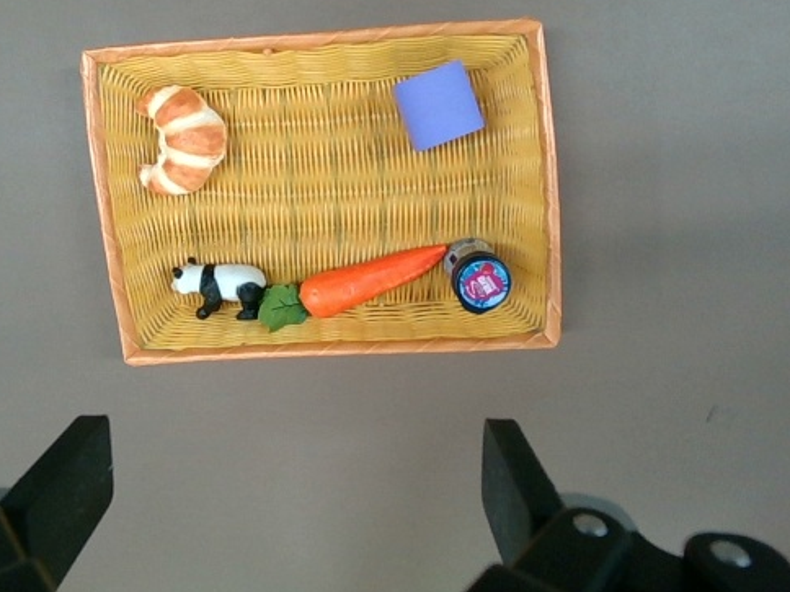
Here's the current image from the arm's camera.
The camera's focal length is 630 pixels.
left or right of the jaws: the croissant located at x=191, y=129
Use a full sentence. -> With respect to the fingers, the croissant located at x=191, y=129 is located on the left.
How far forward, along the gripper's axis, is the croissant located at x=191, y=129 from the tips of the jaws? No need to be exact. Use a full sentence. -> The along-axis distance from the fingertips to the croissant located at x=191, y=129 works out to 41 centimeters.
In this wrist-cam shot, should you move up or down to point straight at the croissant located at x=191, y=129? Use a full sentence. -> From the wrist cam's viewpoint, getting the tool on the croissant located at x=191, y=129 means going up.
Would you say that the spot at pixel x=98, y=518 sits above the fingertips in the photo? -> No.
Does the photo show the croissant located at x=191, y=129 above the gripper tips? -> Yes.
